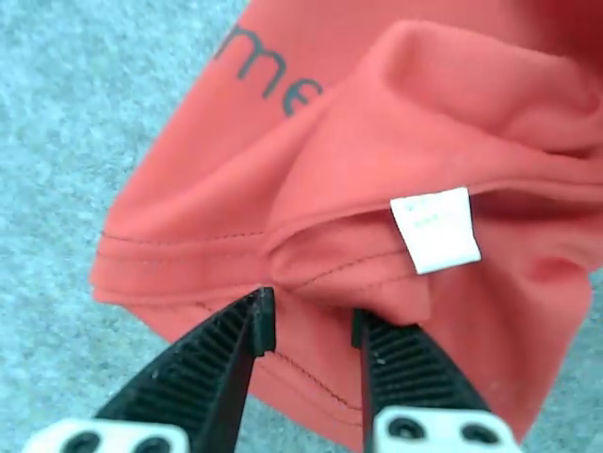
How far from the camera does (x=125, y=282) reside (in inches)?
5.06

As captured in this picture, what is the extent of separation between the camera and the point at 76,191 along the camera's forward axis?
139 millimetres

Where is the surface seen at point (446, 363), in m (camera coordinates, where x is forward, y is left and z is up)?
(0.093, -0.034, -0.031)

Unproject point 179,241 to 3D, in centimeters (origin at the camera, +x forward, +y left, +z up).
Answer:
(12.5, 3.2, -0.5)

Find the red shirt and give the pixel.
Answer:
(377,142)

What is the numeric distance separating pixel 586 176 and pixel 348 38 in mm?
72

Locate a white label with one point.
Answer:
(431,231)

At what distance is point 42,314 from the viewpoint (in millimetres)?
150

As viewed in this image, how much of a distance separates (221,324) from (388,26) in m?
0.092

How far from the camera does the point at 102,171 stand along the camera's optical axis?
13.7cm

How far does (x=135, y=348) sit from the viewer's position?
0.491ft

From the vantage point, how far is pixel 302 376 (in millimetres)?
144

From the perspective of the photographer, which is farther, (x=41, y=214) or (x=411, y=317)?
(x=41, y=214)

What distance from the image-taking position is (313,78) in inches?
4.83

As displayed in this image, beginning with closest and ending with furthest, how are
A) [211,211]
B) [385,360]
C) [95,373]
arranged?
[385,360] → [211,211] → [95,373]

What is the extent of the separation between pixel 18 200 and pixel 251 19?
0.095 metres

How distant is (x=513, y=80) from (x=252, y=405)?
5.06 inches

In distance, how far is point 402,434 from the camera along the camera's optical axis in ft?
0.245

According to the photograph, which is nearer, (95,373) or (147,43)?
(147,43)
